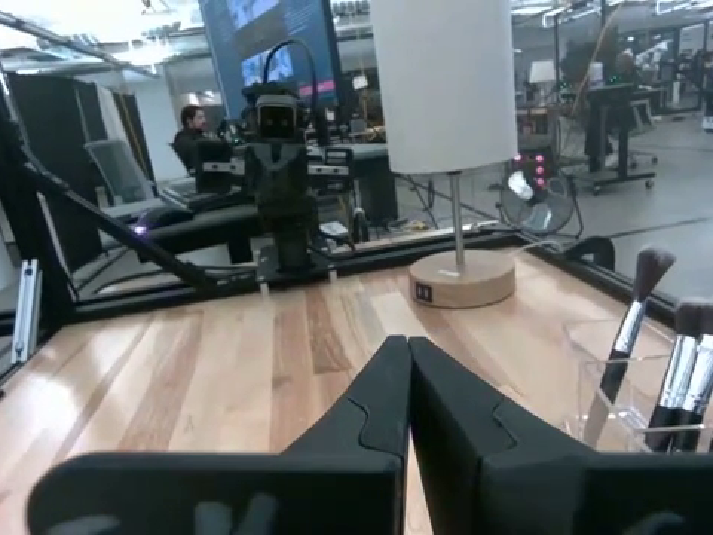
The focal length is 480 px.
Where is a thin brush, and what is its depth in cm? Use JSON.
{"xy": [675, 385], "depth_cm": 27.9}
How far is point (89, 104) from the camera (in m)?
3.718
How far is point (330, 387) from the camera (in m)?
0.464
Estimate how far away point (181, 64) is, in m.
4.264
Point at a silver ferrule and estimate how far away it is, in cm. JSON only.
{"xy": [629, 332], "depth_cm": 33.5}
